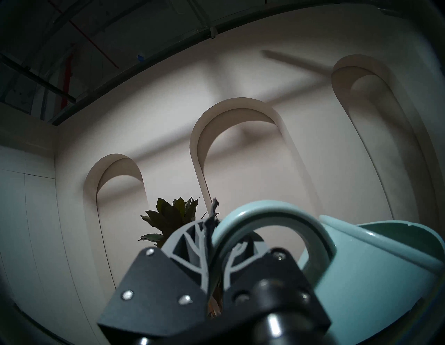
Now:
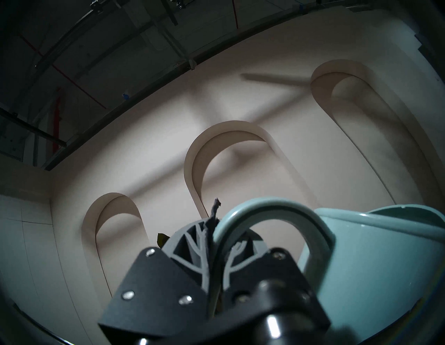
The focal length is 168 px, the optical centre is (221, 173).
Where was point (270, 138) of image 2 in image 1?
[281, 122]
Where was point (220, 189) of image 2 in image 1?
[223, 165]
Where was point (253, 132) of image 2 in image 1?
[265, 113]
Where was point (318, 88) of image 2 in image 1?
[339, 79]
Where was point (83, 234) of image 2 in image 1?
[85, 192]
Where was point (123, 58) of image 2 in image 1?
[142, 18]
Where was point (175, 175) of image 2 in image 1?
[181, 145]
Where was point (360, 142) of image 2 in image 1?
[370, 142]
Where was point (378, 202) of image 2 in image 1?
[376, 207]
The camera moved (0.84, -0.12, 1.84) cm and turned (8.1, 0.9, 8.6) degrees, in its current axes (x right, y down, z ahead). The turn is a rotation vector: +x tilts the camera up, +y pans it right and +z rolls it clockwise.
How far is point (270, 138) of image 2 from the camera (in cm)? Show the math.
Same point in image 1: (281, 122)
Lens distortion: small
Without the rotation = (281, 122) rotated by (-8.1, -0.9, -8.6) degrees = (270, 139)
Parallax in y = 139 - 138 = 1 px, too small to triangulate
Estimated depth ≈ 146.2 cm
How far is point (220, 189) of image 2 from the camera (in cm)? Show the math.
Same point in image 1: (223, 165)
Lens distortion: small
Without the rotation = (223, 165) rotated by (-8.1, -0.9, -8.6) degrees = (221, 189)
Parallax in x = 221 - 220 = 1 px, too small to triangulate
Estimated depth ≈ 162.5 cm
